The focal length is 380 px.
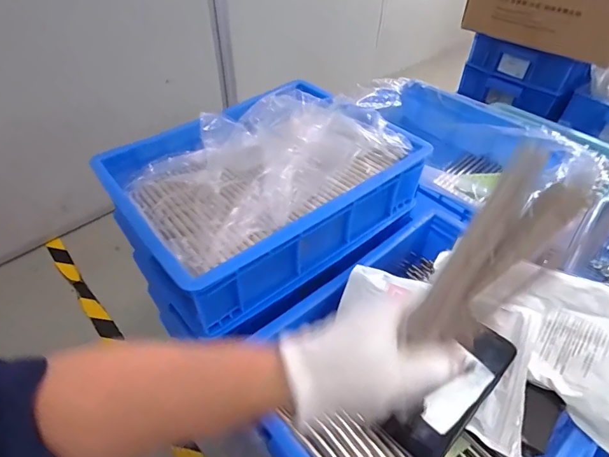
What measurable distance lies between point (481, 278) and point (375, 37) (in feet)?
5.137

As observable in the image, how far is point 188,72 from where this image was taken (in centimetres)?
107.9

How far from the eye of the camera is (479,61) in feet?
4.071

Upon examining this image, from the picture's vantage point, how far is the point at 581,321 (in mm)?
447

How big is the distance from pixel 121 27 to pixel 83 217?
2.225 ft

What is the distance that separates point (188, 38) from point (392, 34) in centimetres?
96.1

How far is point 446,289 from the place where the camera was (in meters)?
0.242

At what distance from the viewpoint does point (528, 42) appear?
1.102 m

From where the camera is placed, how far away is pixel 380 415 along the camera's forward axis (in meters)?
0.230

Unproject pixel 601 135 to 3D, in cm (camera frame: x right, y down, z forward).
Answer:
(79.5, -25.2, 110.5)

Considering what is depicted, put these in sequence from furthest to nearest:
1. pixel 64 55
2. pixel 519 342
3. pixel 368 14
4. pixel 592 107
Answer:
pixel 368 14
pixel 592 107
pixel 64 55
pixel 519 342

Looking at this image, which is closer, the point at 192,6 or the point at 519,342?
the point at 519,342

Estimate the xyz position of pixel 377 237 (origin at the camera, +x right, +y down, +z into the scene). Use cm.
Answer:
(10.9, 1.4, 60.0)

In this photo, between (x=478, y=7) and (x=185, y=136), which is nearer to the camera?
(x=185, y=136)

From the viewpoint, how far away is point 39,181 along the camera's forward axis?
895 millimetres

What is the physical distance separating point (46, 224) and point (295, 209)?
37.77 inches

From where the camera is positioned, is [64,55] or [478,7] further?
[478,7]

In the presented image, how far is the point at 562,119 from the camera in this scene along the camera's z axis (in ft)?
3.775

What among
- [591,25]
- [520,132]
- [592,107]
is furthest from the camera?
[592,107]

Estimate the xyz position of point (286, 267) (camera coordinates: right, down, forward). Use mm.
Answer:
(-25, 51, 497)

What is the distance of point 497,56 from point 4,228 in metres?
1.480

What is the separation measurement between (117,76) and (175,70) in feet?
0.945

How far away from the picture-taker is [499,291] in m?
0.481
